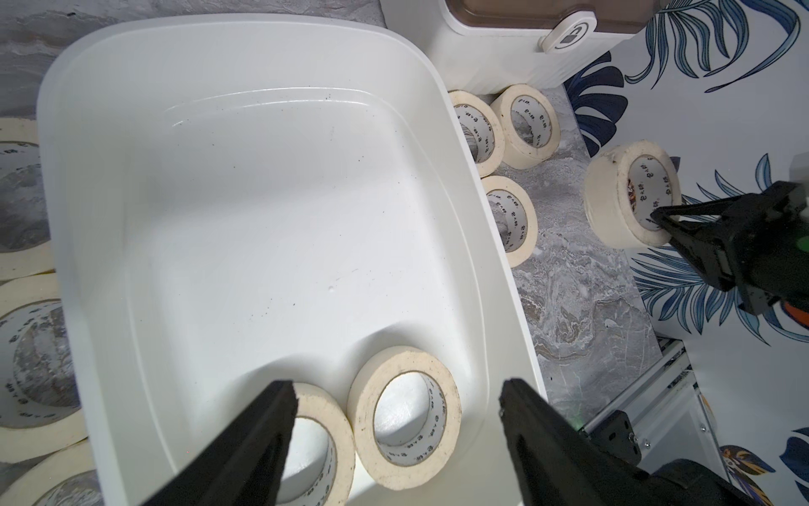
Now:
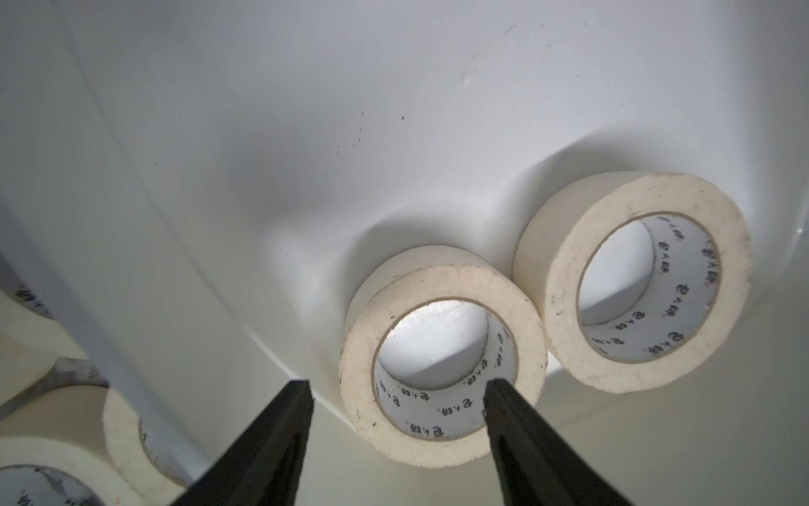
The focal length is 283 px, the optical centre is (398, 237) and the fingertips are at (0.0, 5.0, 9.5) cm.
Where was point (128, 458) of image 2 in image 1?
out of view
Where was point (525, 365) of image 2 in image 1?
[341, 467]
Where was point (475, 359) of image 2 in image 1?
[316, 474]
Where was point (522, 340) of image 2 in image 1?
[340, 448]
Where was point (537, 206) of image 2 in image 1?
[363, 362]
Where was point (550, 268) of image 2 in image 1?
[359, 399]
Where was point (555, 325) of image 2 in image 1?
[360, 438]
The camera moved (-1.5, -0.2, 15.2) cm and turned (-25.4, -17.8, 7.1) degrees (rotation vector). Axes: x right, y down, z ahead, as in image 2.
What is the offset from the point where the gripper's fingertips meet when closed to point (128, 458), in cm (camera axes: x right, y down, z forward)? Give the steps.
In image 1: out of view, so can't triangulate
Depth by eye ~ 15.5 cm
Right of the camera ~ -14.8 cm
Down from the camera ~ 11.4 cm
Offset = (right, down, depth) - fingertips = (-14.8, 11.4, 15.5) - (0.0, 5.0, 9.5) = (-14.8, 6.4, 6.0) cm
Would closing now pinch that exact spot? no
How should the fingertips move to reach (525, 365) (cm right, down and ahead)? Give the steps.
In image 1: (341, 467)
Lens distortion: small
Corrected for the turn = (341, 467) rotated by (25.4, 17.8, -7.1) degrees = (450, 305)
Shift in x = 450 - 525 = -75 px
Pixels from centre = 450 - 398 = 52 px
Depth = (focal length * move right - pixels from centre * move ahead) / shift = (283 * (-1.5) - 52 * 15.2) / (-75) = (-424.5 - 790.4) / (-75) = -1214.9 / (-75) = 16.2 cm
Right of the camera ~ 7.2 cm
Down from the camera ~ 6.8 cm
Offset = (right, down, depth) - fingertips = (7.2, 6.8, 16.2) - (0.0, 5.0, 9.5) = (7.2, 1.8, 6.7) cm
Would closing now pinch that exact spot? no
